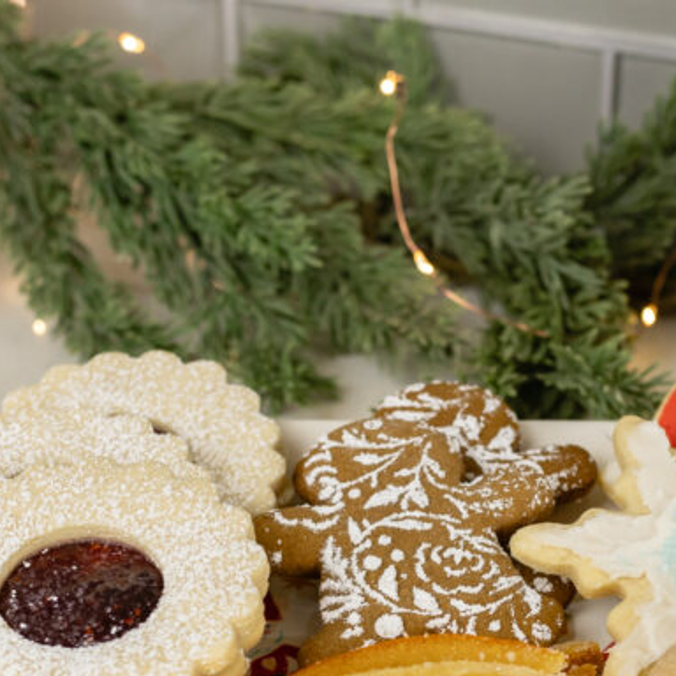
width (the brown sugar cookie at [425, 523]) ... 9cm
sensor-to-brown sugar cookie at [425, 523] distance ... 53cm
